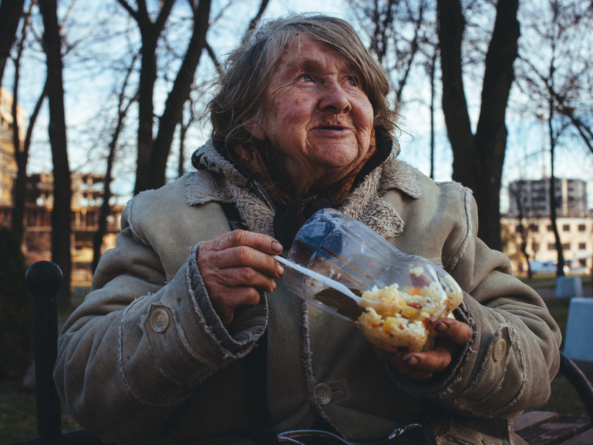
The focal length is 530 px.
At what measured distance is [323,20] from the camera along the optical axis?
2026 millimetres

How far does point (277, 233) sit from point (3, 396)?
5563 millimetres

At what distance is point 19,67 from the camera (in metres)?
16.7

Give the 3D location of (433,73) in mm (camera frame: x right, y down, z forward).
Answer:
(3535, -3841, 13562)

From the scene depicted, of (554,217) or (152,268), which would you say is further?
(554,217)

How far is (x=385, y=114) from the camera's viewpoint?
2211mm

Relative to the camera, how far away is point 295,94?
6.33 feet

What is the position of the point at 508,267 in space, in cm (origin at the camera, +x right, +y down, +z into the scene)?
(79, 17, 195)

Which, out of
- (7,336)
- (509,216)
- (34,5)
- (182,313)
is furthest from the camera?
(509,216)

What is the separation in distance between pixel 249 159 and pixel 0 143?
76.7 ft

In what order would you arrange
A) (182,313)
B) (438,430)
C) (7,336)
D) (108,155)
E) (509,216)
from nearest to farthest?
1. (182,313)
2. (438,430)
3. (7,336)
4. (108,155)
5. (509,216)

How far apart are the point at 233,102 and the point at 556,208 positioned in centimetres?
2242

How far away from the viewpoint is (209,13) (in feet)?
27.2

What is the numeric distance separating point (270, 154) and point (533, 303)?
3.66 feet

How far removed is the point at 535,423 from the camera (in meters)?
2.63

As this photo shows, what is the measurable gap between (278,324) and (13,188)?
2044 cm

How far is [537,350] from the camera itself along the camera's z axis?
64.2 inches

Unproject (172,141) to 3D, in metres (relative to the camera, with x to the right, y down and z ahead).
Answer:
(-1.77, -1.16, 7.60)

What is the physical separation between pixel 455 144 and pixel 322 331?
4621mm

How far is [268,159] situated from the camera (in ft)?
6.80

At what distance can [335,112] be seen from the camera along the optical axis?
1893 millimetres

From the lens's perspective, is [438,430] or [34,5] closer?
[438,430]
